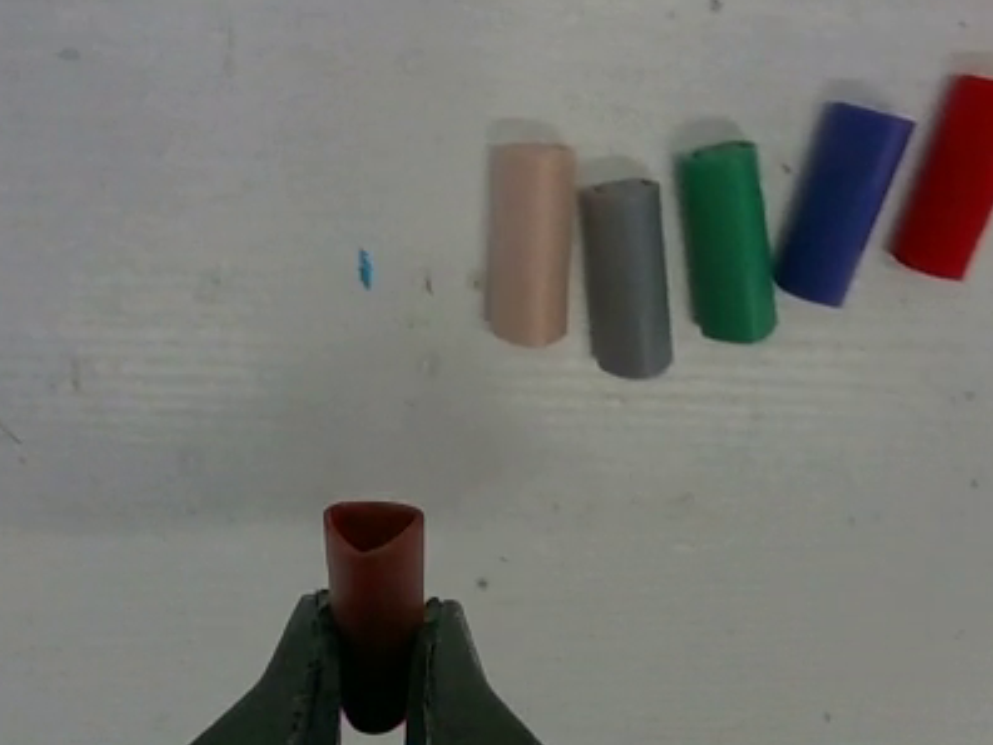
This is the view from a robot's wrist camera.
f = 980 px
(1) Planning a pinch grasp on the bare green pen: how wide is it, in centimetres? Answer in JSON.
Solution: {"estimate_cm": 1.3}
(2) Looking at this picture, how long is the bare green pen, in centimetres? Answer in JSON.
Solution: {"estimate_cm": 3.1}
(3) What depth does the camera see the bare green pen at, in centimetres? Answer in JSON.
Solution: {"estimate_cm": 15.1}
